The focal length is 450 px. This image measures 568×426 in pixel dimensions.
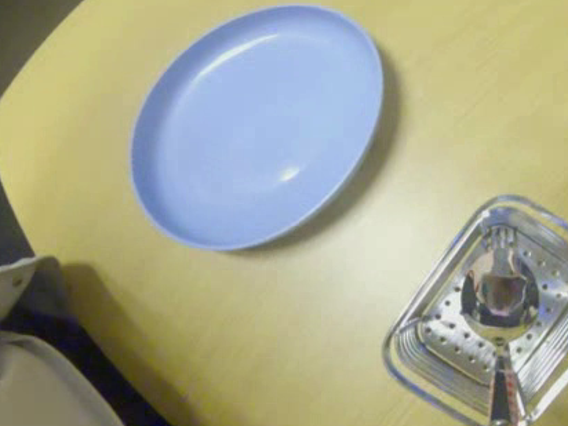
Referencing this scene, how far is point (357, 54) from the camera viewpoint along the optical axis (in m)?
0.314

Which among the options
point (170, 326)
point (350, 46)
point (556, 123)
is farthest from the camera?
point (170, 326)

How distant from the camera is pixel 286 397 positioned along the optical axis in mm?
312

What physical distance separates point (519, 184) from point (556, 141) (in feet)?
0.146

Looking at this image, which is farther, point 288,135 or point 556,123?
point 288,135

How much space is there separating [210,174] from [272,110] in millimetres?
72

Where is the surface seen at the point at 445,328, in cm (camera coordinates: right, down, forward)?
(9.8, 8.2, 25.7)

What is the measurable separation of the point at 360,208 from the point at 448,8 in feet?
0.644

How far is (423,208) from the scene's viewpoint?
29.0cm

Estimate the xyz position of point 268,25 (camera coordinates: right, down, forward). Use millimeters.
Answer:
(-32, -174, 348)

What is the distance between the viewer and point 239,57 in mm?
367

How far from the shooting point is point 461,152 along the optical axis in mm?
287

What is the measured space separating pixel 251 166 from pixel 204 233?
2.56 inches

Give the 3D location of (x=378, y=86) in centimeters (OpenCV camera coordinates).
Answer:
(5.4, -9.6, 28.7)

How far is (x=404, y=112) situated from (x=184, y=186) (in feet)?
0.602

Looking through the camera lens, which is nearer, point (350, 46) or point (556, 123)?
point (556, 123)

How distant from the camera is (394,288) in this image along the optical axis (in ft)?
0.944

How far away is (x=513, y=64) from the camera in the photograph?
284mm

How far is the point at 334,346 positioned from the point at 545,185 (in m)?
0.191

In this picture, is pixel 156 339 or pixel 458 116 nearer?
pixel 458 116

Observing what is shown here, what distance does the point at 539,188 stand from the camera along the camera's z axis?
0.852 ft

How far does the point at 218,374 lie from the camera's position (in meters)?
0.342

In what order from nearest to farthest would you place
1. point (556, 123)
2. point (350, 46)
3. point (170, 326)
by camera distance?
point (556, 123), point (350, 46), point (170, 326)
